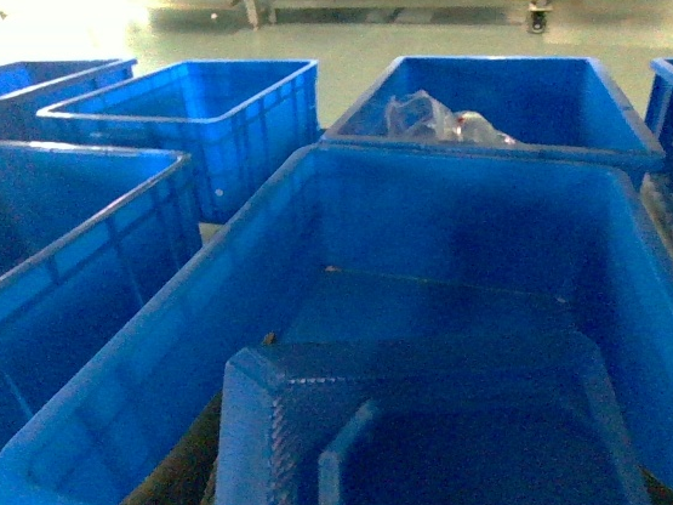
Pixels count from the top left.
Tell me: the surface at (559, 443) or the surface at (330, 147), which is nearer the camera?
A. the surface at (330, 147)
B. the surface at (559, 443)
B
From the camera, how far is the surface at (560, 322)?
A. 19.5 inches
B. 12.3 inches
A
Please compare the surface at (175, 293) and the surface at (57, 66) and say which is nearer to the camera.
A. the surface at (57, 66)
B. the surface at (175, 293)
B
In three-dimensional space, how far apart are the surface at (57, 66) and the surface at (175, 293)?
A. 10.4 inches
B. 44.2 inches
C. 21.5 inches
B
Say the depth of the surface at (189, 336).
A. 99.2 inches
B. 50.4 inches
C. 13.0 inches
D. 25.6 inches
C
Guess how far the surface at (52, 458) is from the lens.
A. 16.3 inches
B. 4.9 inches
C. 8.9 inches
C
